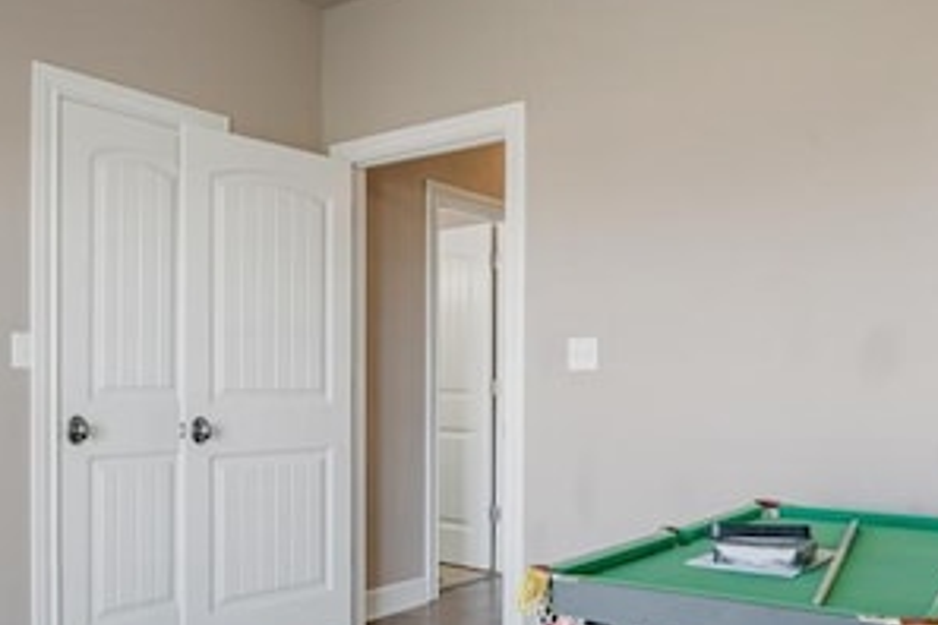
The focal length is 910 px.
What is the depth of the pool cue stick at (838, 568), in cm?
181.7
